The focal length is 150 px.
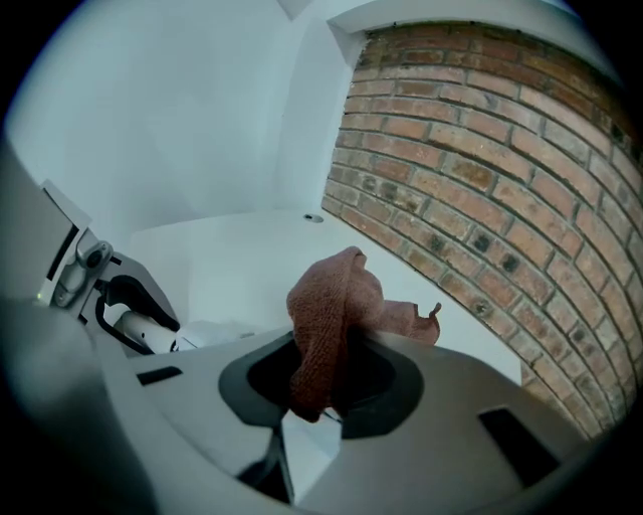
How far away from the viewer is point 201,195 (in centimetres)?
35.1

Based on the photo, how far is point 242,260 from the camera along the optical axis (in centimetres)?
27.3

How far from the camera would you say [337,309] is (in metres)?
0.08

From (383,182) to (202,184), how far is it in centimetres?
50.7

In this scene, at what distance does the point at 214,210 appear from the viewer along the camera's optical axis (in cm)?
39.3

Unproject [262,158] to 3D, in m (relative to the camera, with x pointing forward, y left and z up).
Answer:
(0.395, 0.175, 0.286)

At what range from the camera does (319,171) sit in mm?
525

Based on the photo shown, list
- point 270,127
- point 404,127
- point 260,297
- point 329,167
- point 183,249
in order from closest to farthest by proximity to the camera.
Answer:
1. point 260,297
2. point 183,249
3. point 404,127
4. point 270,127
5. point 329,167

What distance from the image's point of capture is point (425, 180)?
0.30m

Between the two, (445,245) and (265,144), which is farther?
(265,144)

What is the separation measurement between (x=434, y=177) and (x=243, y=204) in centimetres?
53.2

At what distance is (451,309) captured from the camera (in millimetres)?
274

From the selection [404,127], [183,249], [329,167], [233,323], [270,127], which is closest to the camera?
[233,323]

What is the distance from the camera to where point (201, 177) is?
32.7 cm

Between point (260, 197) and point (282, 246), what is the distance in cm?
23.6

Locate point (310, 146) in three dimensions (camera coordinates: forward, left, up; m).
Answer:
(0.452, 0.035, 0.364)

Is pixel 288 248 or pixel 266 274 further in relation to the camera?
pixel 288 248

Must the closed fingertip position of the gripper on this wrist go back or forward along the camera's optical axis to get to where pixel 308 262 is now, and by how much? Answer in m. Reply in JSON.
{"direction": "forward", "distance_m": 0.205}

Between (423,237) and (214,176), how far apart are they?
58.1 cm

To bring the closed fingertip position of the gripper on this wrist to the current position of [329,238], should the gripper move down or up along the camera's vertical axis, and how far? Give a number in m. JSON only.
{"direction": "up", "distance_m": 0.094}

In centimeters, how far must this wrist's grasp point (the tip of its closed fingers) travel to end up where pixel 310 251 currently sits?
24.4

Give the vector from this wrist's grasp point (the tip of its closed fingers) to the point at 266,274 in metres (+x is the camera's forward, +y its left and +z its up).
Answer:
(0.152, 0.090, 0.017)

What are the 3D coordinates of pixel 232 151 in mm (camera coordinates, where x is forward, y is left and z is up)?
(338, 245, 283)

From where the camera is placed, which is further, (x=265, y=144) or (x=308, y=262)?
(x=265, y=144)

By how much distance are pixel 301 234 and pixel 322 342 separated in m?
0.34

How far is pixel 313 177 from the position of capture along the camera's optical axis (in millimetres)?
526

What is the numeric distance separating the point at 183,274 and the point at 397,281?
1.401 feet
